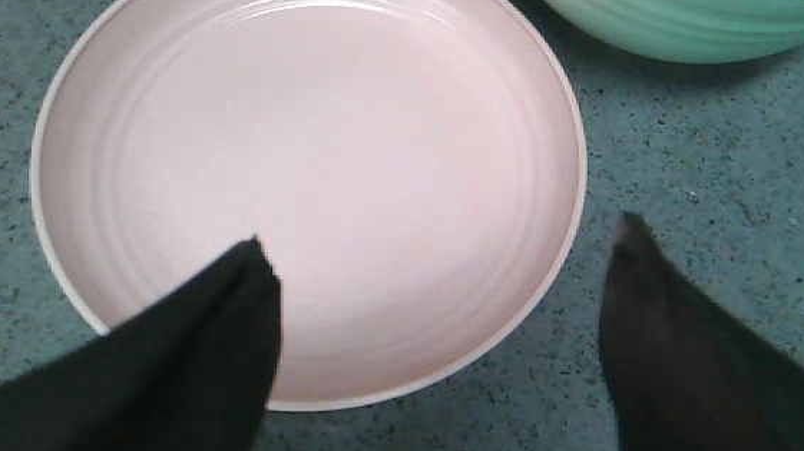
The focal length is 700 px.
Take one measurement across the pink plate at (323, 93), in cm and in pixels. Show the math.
Real span ~ 19.3 cm
Opposite edges: (67, 55), (556, 272)
Apparent span = sqrt((556 - 67)**2 + (272 - 55)**2) = 535 px
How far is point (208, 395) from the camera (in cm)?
8.8
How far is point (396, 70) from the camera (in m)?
0.303
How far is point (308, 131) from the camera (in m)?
0.284
